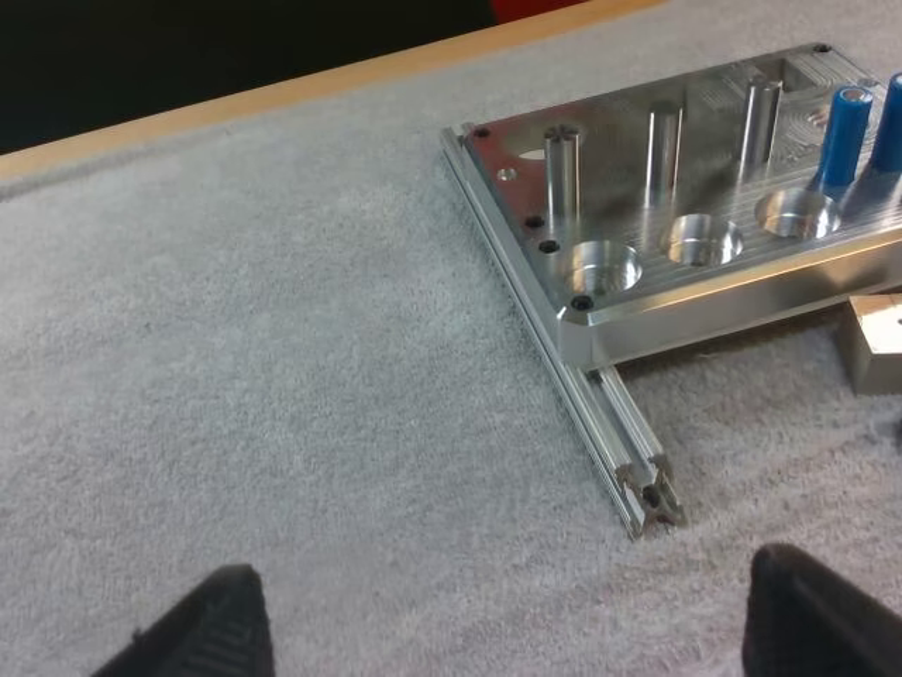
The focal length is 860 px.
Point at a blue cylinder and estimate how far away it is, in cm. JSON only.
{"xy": [850, 109], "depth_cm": 41.7}
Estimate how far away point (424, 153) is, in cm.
61.5
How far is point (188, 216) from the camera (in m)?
0.59
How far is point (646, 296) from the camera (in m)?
0.40
